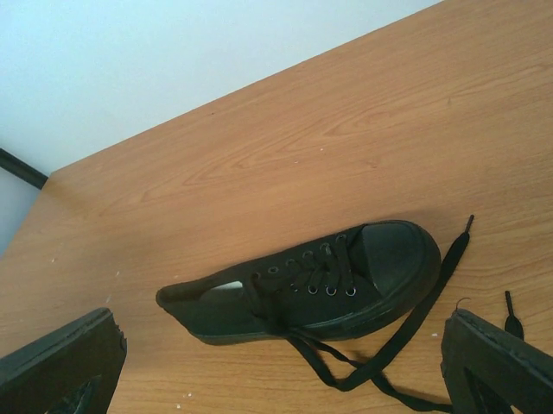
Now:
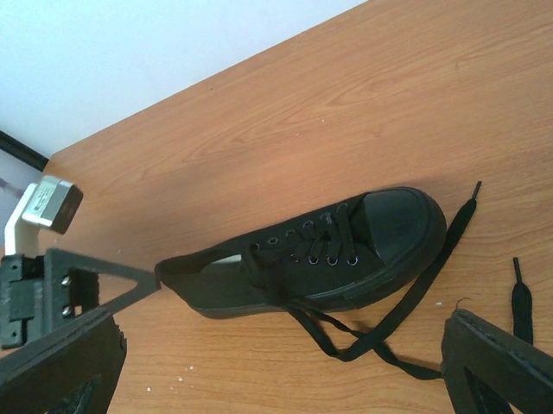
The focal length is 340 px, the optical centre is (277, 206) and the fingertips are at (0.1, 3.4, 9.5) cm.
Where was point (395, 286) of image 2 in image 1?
[392, 317]
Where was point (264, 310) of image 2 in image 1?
[263, 338]
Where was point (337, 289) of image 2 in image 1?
[336, 319]
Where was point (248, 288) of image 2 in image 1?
[248, 316]
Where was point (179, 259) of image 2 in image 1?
[180, 286]
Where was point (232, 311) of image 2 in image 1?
[231, 338]
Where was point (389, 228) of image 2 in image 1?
[386, 261]
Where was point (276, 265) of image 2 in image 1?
[277, 294]
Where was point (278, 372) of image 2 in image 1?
[277, 400]
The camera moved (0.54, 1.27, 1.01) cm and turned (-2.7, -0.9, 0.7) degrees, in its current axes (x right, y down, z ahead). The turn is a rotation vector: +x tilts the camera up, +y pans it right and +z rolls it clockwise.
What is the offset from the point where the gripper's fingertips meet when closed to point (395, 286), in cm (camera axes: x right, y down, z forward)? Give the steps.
Same point in image 1: (392, 317)
Lens distortion: small
Corrected for the turn = (392, 317) rotated by (2.7, 0.9, -0.7) degrees = (398, 299)
Disparity in y = 299 - 286 = 13 px
Pixels from centre = 299 - 206 = 93 px
Depth = (focal length · move down - pixels from centre · move ahead) / disparity = (340 · 1.27 - 93 · 1.01) / 13 = (431.8 - 93.93) / 13 = 337.87 / 13 = 26.0 cm
Right of the camera = (x - centre x) · depth / focal length = (395 - 277) · 26.0 / 340 = 9.0 cm
Down from the camera = (y - centre y) · depth / focal length = (286 - 206) · 26.0 / 340 = 6.1 cm
From the fingertips = (right, down, depth) - fingertips = (9.0, 6.1, 26.0) - (0.1, 3.4, 9.5) = (8.9, 2.7, 16.5) cm
If I closed now, would that point be between the fingertips? no
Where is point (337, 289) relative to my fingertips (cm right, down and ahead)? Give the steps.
Same point in image 1: (336, 319)
Lens distortion: small, but there's too little parallax to triangulate reliably
Depth ≈ 25.8 cm
Right of the camera = (x - centre x) · depth / focal length = (337 - 277) · 25.8 / 340 = 4.6 cm
Down from the camera = (y - centre y) · depth / focal length = (289 - 206) · 25.8 / 340 = 6.3 cm
From the fingertips = (right, down, depth) - fingertips = (4.6, 6.3, 25.8) - (0.1, 3.4, 9.5) = (4.5, 2.9, 16.3) cm
If I closed now, would that point be between the fingertips? no
